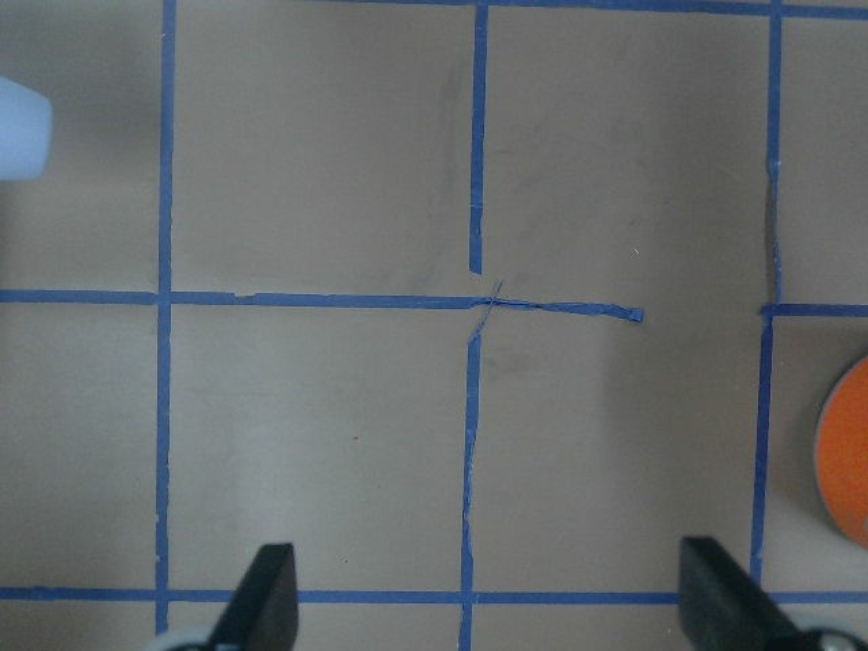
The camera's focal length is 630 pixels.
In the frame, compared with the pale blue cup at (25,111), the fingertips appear lower.
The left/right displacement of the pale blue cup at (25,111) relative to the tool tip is 11.0 in to the left.
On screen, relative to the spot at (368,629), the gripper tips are higher.
